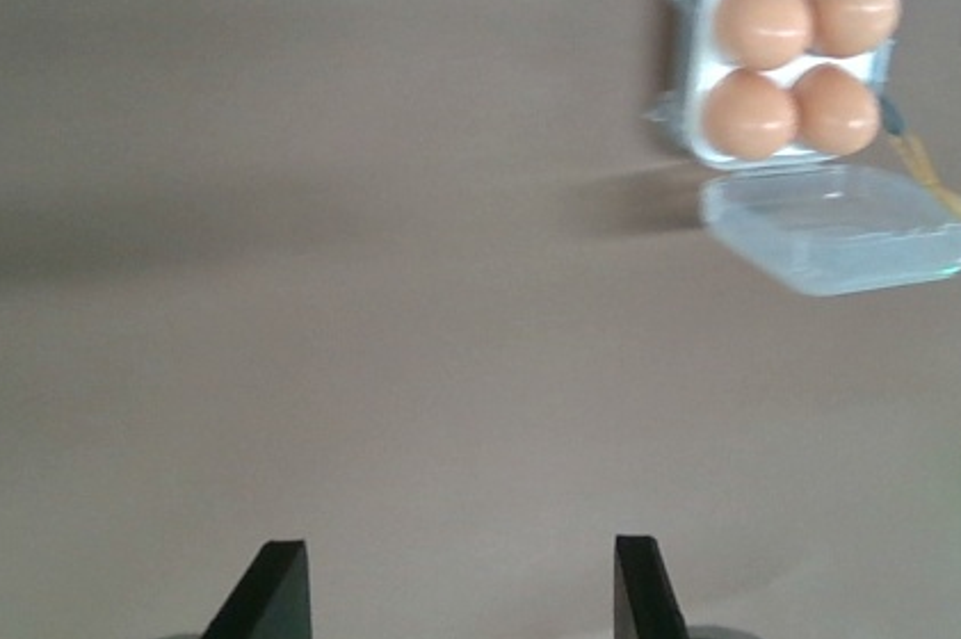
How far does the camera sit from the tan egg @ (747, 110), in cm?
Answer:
41.2 cm from the camera.
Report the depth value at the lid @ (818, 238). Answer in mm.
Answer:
I'd say 358 mm.
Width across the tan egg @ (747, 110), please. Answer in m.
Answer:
It's about 0.044 m across.
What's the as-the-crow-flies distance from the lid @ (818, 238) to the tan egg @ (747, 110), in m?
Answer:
I get 0.082 m.
